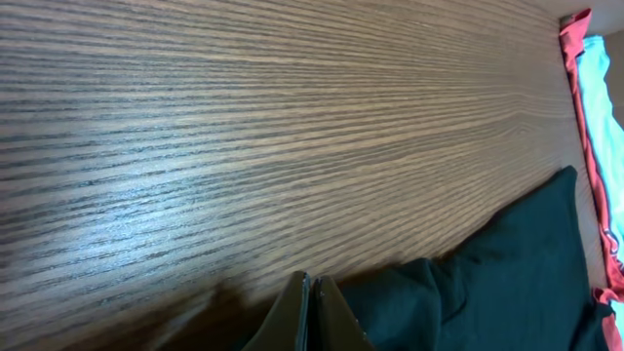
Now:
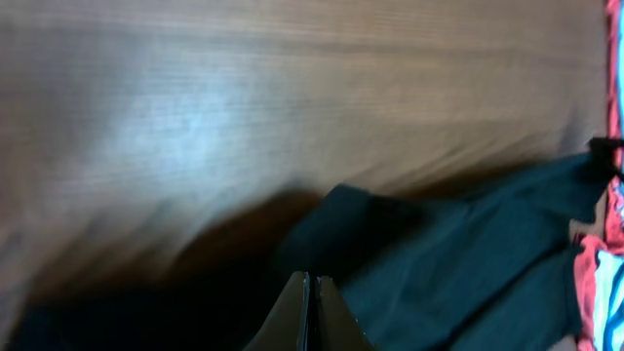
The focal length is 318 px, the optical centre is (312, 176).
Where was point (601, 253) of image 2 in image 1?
[613, 303]
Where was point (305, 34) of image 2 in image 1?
[348, 148]
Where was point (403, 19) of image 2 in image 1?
[435, 108]
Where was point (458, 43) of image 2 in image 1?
[481, 122]
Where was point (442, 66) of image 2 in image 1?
[473, 151]
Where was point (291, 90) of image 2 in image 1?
[340, 227]
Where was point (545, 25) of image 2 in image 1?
[535, 90]
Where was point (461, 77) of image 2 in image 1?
[489, 158]
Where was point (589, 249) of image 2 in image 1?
[605, 303]
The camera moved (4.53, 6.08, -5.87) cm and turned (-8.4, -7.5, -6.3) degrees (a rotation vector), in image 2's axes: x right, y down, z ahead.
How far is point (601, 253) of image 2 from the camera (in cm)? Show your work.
Match in image 1: (613, 303)
Lens distortion: small
With the camera's turn undone = (613, 303) rotated by (8.4, 7.5, 6.3) degrees = (666, 302)
Parallax in x = 666 - 601 = 65 px
Pixels from centre = 666 - 312 = 354 px
Depth = (focal length × move right - pixels from centre × move ahead) / parallax = (318 × 4.53 - 354 × (-5.87)) / 65 = (1440.54 - (-2077.98)) / 65 = 3518.52 / 65 = 54.1 cm
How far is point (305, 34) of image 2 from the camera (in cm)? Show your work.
Match in image 1: (348, 148)
Lens distortion: small
With the camera's turn undone = (348, 148) rotated by (8.4, 7.5, 6.3) degrees = (398, 106)
Parallax in x = 398 - 305 = 93 px
Pixels from centre = 398 - 312 = 86 px
Depth = (focal length × move right - pixels from centre × move ahead) / parallax = (318 × 4.53 - 86 × (-5.87)) / 93 = (1440.54 - (-504.82)) / 93 = 1945.36 / 93 = 20.9 cm
